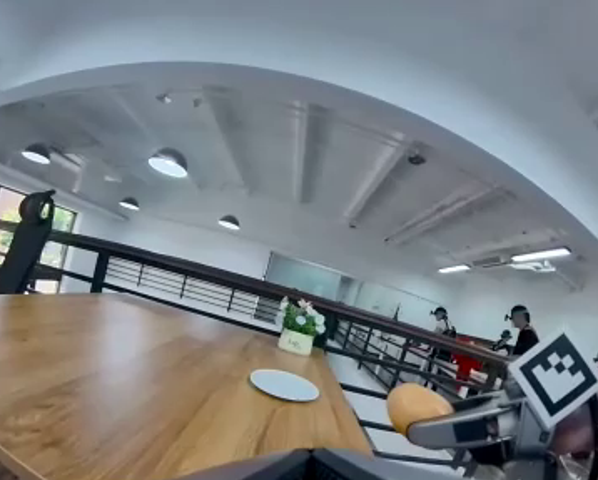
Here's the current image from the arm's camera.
- Say the depth of the spot at pixel 189,370.
Options: 0.24 m | 0.43 m
- 0.43 m
- Which object lies further away from the lens, the spot at pixel 239,253 or the spot at pixel 415,400?
Options: the spot at pixel 239,253 | the spot at pixel 415,400
- the spot at pixel 239,253
- I'd like to know the distance between the spot at pixel 415,400 and the spot at pixel 239,253.
Options: 11.66 m | 5.84 m
- 5.84 m
- the depth at the spot at pixel 77,265?
Options: 19.49 m | 10.44 m | 5.59 m | 36.38 m
- 5.59 m
- does the camera sit more than 0.1 m from the spot at pixel 167,407
Options: Yes | No
- Yes
- Say the depth of the spot at pixel 229,112.
Options: 0.88 m | 9.21 m | 4.21 m | 1.92 m
- 4.21 m
- What is the distance between the spot at pixel 475,224 and the spot at pixel 167,407, measured point to point?
Options: 3.41 m | 5.65 m | 2.06 m | 1.24 m
- 5.65 m
